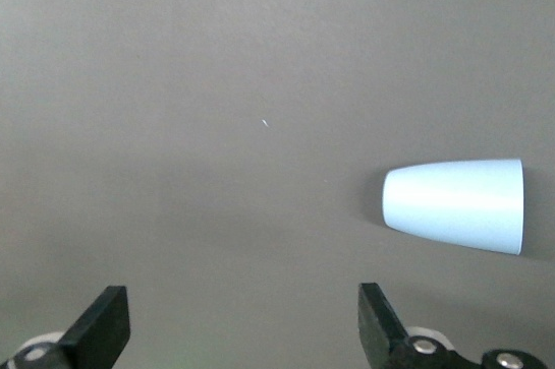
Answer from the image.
Compute the distance from the fingertips to the cup at 455,205. -> ~8.7 in
